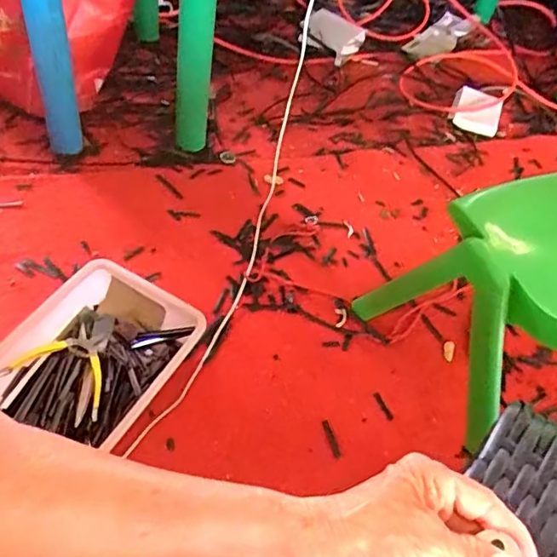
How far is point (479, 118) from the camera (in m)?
1.37
